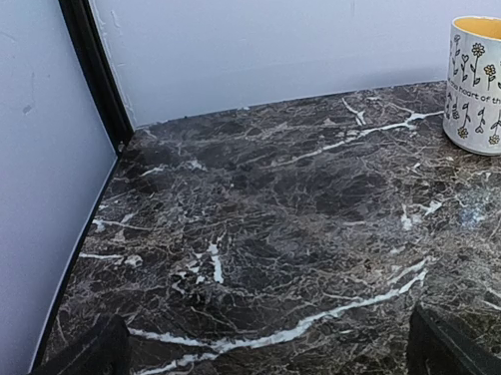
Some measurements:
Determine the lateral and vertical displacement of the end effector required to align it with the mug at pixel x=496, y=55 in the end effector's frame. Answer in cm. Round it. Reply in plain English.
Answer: Aligning the claw with the mug at pixel x=496, y=55 in the gripper's own frame takes 19 cm right and 7 cm up.
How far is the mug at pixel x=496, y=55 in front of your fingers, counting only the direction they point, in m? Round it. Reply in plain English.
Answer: Only counting the approach direction, the mug at pixel x=496, y=55 is forward of the fingertip plane by 0.18 m.
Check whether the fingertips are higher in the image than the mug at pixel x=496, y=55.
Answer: No.
